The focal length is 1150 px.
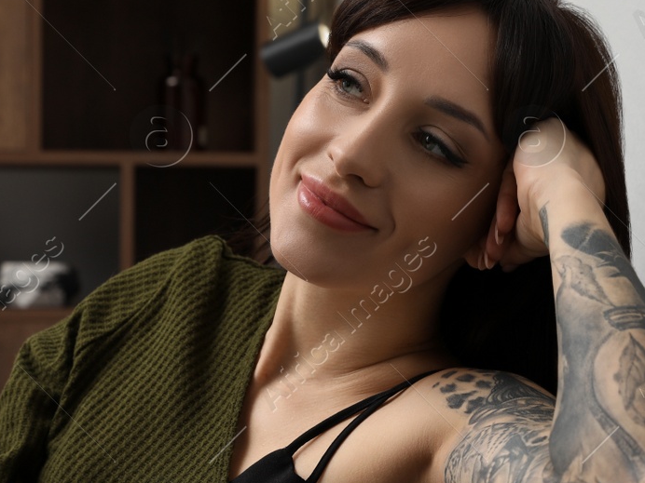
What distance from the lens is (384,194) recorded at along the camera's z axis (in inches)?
38.5

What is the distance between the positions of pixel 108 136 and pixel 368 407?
7.74ft

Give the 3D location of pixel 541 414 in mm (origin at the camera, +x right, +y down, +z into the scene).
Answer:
(167, 132, 865)

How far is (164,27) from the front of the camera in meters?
3.23

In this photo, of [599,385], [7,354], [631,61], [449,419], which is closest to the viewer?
[599,385]

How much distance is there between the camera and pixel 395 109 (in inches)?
38.2

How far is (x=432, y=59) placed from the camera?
975mm

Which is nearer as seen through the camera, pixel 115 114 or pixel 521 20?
pixel 521 20

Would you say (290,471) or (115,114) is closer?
(290,471)

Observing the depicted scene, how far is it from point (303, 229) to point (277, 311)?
18 cm

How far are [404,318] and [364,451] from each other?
0.18 metres

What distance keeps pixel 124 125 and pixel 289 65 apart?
1090 millimetres

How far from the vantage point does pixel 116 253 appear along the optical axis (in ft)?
10.5

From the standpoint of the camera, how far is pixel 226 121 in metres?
3.26

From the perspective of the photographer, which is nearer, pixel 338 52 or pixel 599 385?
pixel 599 385

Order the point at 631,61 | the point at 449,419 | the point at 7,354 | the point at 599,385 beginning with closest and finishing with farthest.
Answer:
the point at 599,385 < the point at 449,419 < the point at 631,61 < the point at 7,354

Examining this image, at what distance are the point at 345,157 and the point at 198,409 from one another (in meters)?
0.28

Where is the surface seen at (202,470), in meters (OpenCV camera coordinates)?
(-0.11, 0.20, 1.00)

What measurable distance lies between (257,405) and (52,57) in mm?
2269

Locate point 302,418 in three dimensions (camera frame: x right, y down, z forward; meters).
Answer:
(-0.02, 0.16, 1.03)

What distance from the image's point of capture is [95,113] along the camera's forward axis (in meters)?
3.22

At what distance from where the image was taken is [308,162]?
3.36ft

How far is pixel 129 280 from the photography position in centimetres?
124
